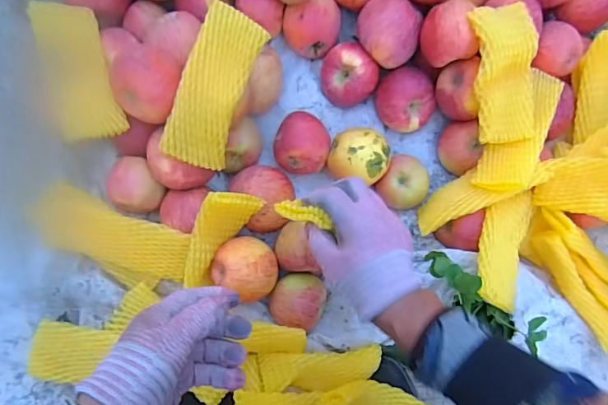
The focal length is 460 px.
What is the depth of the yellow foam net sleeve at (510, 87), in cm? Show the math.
Edge pixels: (515, 3), (516, 194)
Physical size: about 21.3 cm
Size in the image = sqrt((516 - 515)^2 + (194 - 3)^2) = 191 px
Depth = focal length * physical size / size in the image = 460 * 21.3 / 191 = 51.3 cm
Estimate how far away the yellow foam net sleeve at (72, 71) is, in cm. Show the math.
Edge pixels: (53, 2), (95, 139)
Physical size: about 14.9 cm
Size in the image = sqrt((95 - 53)^2 + (139 - 2)^2) = 143 px
Depth = focal length * physical size / size in the image = 460 * 14.9 / 143 = 47.9 cm
